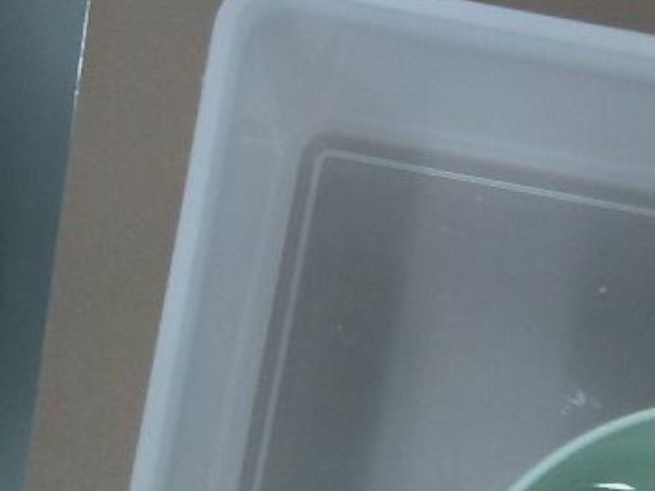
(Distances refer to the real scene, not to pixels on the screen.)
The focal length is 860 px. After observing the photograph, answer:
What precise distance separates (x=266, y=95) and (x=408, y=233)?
2.43 inches

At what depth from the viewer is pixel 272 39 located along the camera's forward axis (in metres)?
0.24

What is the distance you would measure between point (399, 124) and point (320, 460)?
10.9cm

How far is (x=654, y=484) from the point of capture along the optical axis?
22.1cm

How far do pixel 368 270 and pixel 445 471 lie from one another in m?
0.07

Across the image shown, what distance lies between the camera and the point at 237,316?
10.79 inches

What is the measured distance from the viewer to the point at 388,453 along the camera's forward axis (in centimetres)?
26.6

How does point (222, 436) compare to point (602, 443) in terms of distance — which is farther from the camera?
point (222, 436)

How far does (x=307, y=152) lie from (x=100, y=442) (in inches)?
4.55

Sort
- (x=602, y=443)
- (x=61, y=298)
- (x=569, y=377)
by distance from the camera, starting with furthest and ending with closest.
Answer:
1. (x=61, y=298)
2. (x=569, y=377)
3. (x=602, y=443)

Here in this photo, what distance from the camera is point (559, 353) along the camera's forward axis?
10.40 inches

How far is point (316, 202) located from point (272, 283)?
3.0cm

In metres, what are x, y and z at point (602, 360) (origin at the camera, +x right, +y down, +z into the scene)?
(0.085, 0.036, 0.263)

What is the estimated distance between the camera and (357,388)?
269mm

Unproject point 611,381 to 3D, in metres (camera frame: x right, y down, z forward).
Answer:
(0.087, 0.042, 0.262)

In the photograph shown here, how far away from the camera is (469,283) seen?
0.27 metres

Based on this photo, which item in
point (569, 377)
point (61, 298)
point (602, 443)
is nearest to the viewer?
point (602, 443)

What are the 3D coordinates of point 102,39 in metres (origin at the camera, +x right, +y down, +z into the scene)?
(-0.075, -0.069, 0.290)

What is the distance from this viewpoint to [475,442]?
0.26 metres

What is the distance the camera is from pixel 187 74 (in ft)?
0.94

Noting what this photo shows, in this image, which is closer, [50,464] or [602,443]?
[602,443]

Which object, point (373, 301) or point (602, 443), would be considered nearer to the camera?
point (602, 443)

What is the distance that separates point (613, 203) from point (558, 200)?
0.055 feet
